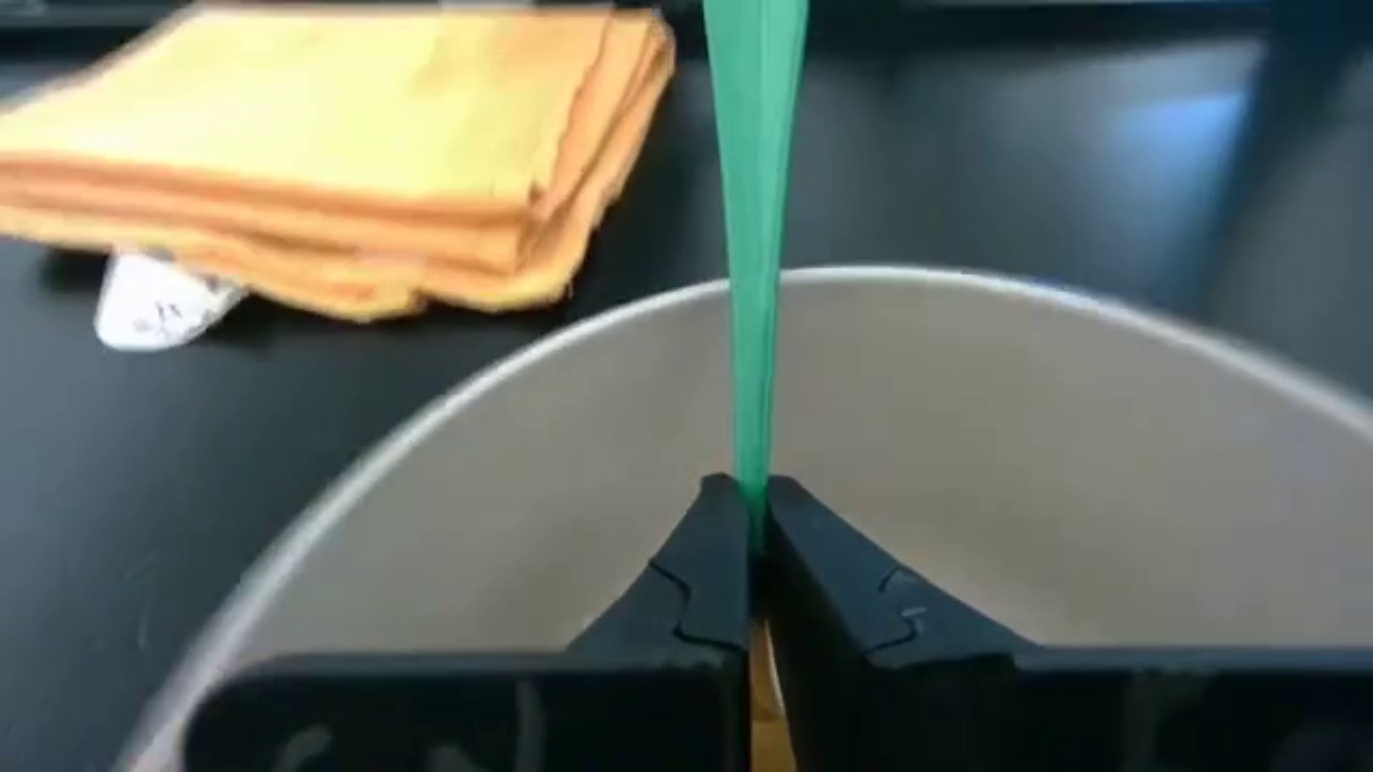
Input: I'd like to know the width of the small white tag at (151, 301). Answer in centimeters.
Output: Around 3.9 cm
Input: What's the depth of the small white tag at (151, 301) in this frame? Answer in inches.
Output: Around 8.9 in
